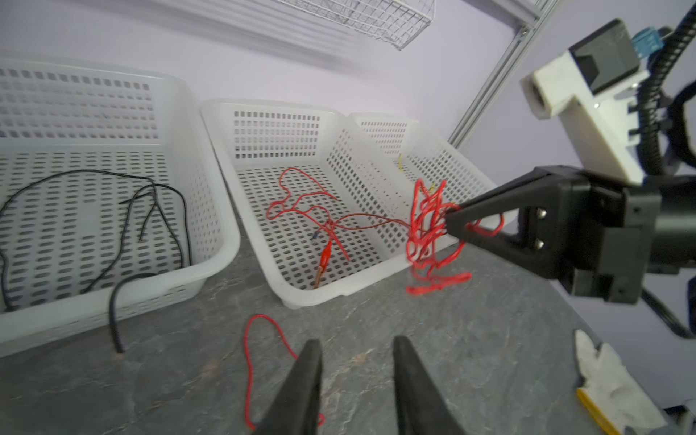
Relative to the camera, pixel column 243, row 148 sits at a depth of 438 mm.
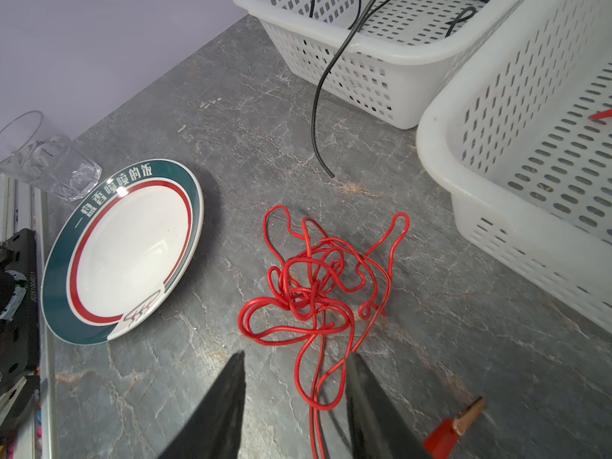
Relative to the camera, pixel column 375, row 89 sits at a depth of 230 mm.
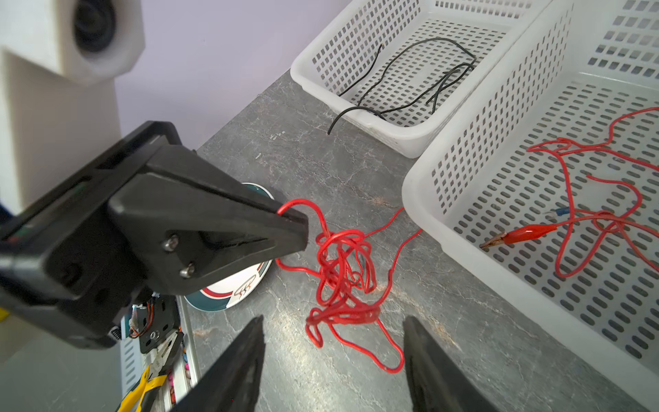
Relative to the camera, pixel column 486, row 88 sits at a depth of 233 mm.
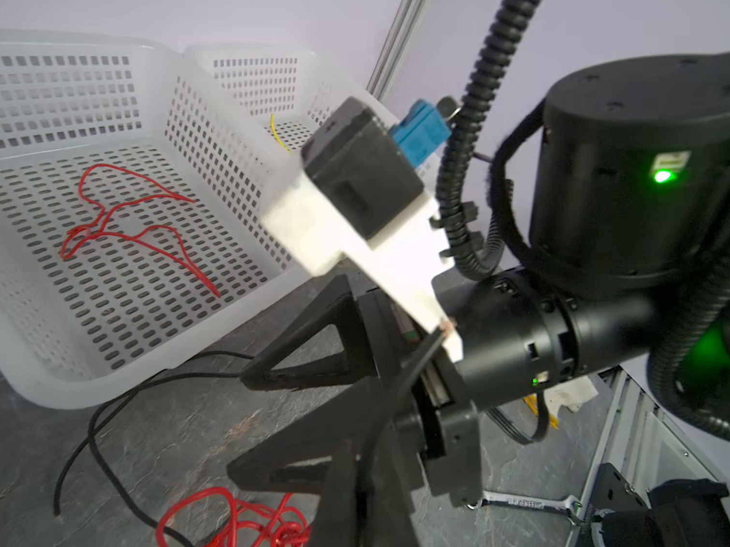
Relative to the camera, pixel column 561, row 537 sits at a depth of 374 mm.
